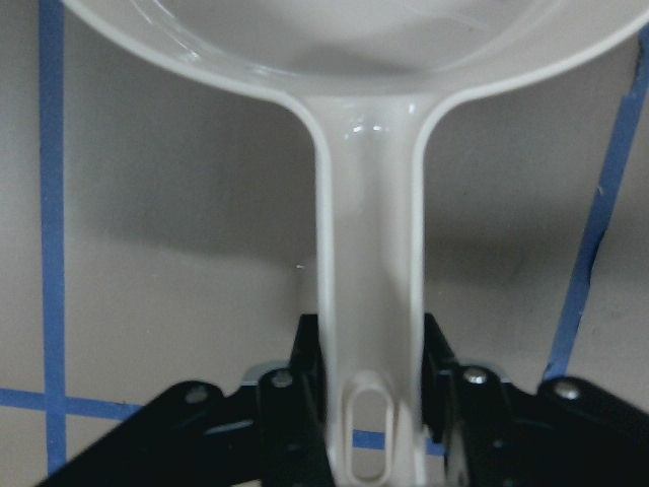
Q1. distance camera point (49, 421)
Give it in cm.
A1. 22.1 cm

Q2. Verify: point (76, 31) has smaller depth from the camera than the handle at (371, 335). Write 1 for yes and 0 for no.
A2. 0

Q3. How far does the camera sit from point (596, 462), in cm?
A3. 9.4 cm

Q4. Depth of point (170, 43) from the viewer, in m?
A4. 0.161 m

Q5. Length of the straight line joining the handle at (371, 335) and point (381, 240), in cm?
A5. 3.0 cm

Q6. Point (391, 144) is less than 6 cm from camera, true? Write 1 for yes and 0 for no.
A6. 0

